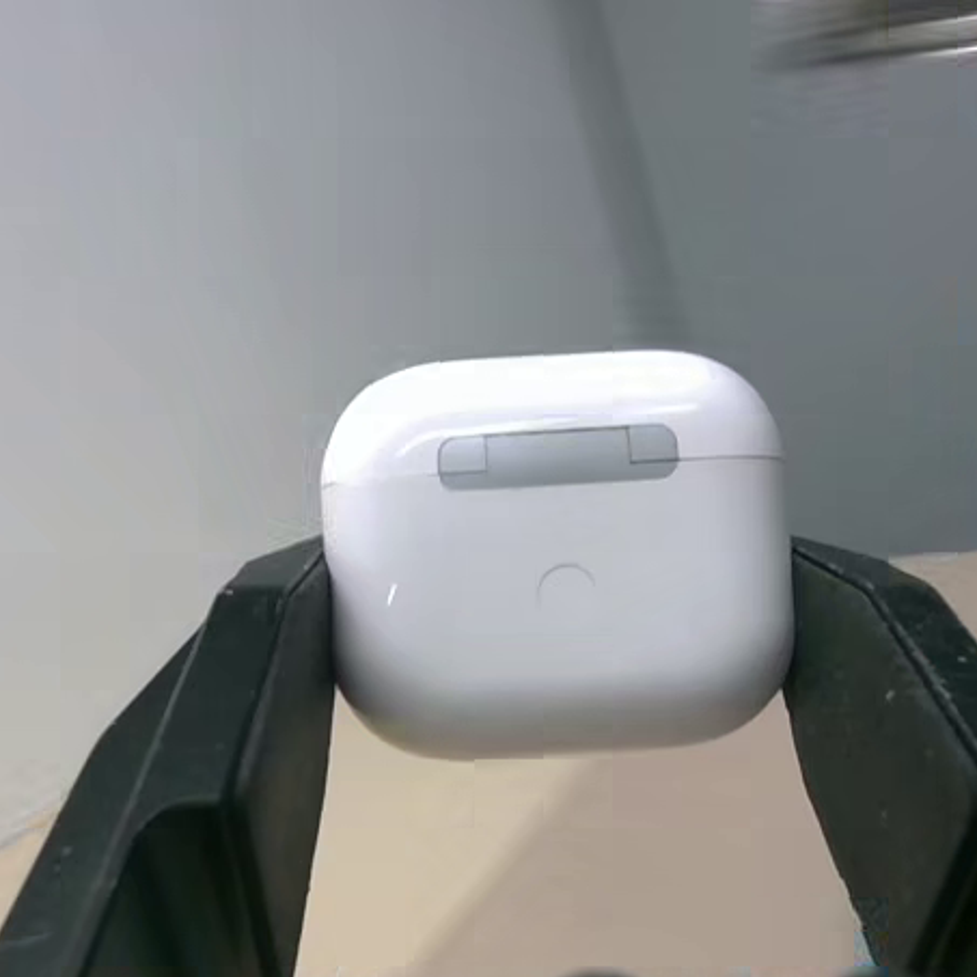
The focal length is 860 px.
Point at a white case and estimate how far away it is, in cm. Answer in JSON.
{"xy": [557, 548], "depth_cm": 8.6}
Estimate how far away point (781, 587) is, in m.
0.087
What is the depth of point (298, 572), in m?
0.086
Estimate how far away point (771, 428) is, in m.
0.088
